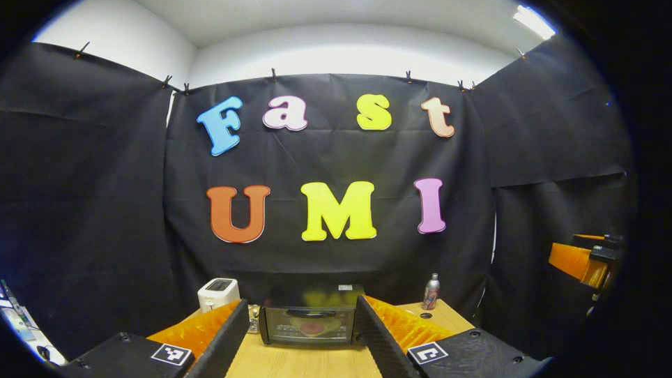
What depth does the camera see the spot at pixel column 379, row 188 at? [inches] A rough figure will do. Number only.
40
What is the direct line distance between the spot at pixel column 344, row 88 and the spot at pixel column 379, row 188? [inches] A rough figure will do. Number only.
25
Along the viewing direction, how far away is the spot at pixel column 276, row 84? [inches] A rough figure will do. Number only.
42
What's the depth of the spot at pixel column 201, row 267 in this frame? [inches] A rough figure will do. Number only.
32
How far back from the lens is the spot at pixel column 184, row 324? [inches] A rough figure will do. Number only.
3
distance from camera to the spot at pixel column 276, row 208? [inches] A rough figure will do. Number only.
37
